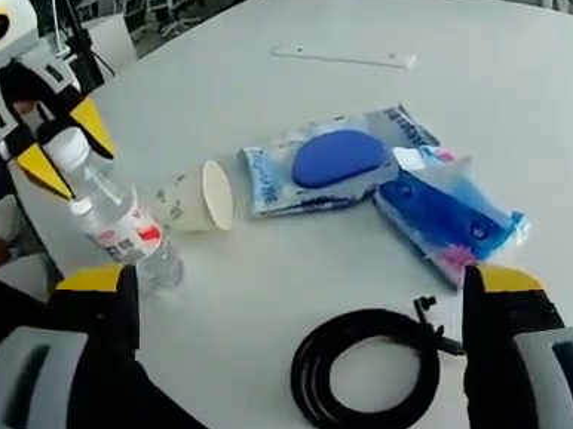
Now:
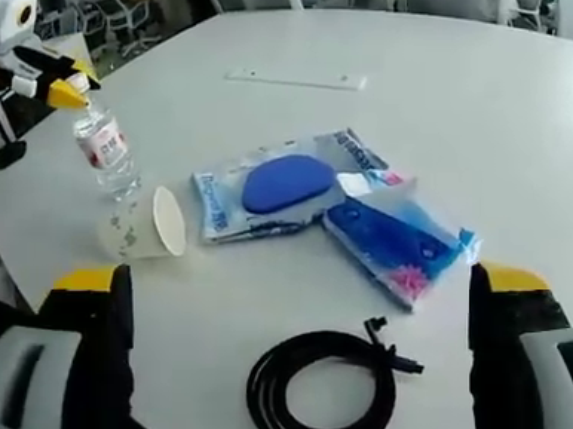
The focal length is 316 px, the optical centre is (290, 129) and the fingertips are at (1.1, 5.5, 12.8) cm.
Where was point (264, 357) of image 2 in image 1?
[310, 335]
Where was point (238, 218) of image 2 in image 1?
[288, 193]
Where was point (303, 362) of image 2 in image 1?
[349, 342]
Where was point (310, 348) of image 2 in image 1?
[358, 326]
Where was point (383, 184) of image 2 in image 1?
[437, 160]
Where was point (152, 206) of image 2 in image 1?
[201, 179]
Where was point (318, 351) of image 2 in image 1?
[365, 329]
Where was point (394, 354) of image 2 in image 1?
[441, 334]
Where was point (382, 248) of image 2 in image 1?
[433, 226]
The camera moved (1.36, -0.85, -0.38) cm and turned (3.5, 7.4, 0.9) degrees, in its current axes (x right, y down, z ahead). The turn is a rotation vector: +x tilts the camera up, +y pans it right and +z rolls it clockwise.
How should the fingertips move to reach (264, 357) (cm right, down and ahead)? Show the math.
Match in image 1: (310, 335)
Lens distortion: too large to triangulate
Estimated depth ≈ 20.6 cm
Right of the camera ≈ -2.1 cm
Down from the camera ≈ 18.4 cm
From the fingertips = (right, down, depth) - fingertips = (-2.1, 18.4, 20.6) - (1.1, 5.5, 12.8) = (-3.2, 12.9, 7.8) cm
Would closing now pinch that exact spot? no
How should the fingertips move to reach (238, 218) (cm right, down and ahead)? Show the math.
Match in image 1: (288, 193)
Lens distortion: too large to triangulate
Estimated depth ≈ 34.4 cm
Right of the camera ≈ -5.9 cm
Down from the camera ≈ 10.1 cm
From the fingertips = (right, down, depth) - fingertips = (-5.9, 10.1, 34.4) - (1.1, 5.5, 12.8) = (-7.0, 4.6, 21.6) cm
Would closing now pinch that exact spot? no
